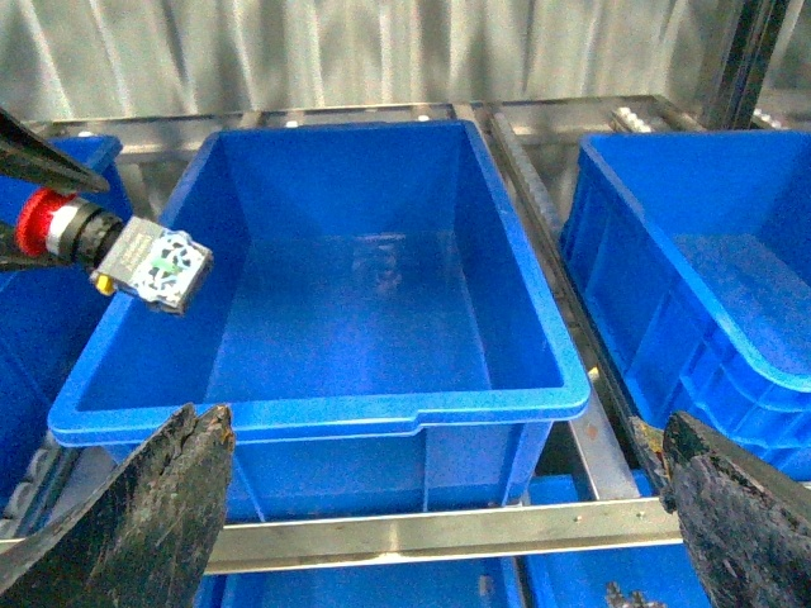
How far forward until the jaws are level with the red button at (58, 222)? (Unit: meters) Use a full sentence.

In the pointing direction, the distance still to close between the jaws and the red button at (58, 222) is 0.152 m.

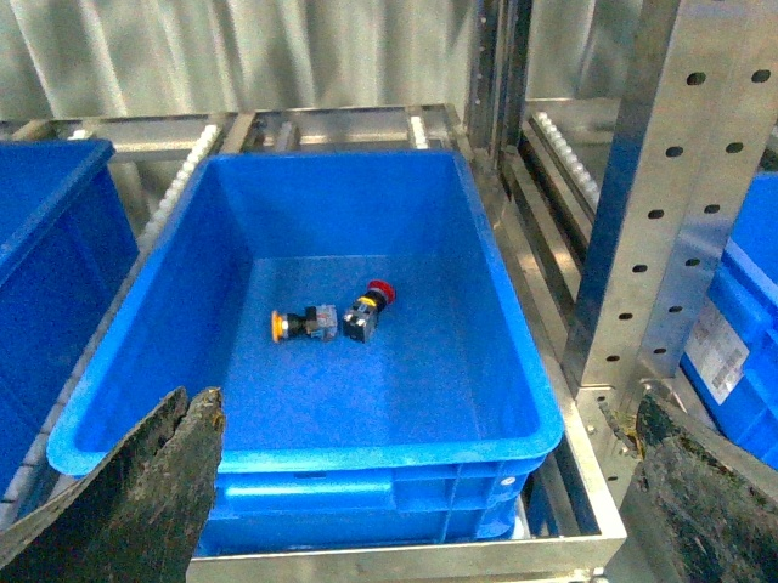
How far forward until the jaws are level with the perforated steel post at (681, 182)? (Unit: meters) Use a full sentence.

In the pointing direction, the distance still to close between the jaws and the perforated steel post at (681, 182) is 0.272 m.

